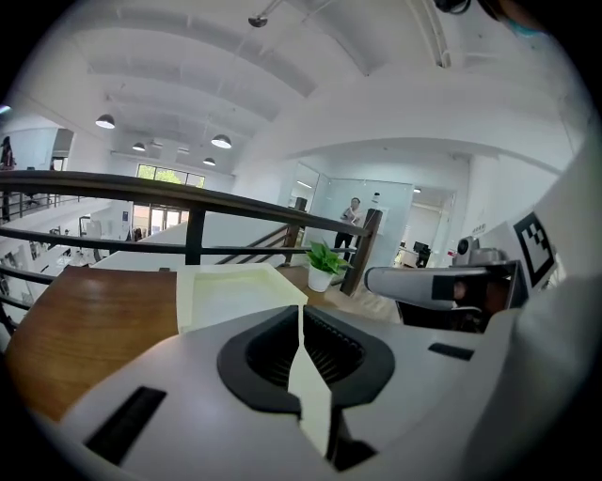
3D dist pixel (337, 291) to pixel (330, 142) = 231 centimeters.
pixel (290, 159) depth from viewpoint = 317 centimeters.
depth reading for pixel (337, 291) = 58 centimeters.
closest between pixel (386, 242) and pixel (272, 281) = Pixel (272, 281).
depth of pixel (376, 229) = 157 centimeters.
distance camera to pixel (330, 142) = 200 centimeters.
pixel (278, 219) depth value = 67 centimeters.
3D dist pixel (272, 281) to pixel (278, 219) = 32 centimeters.
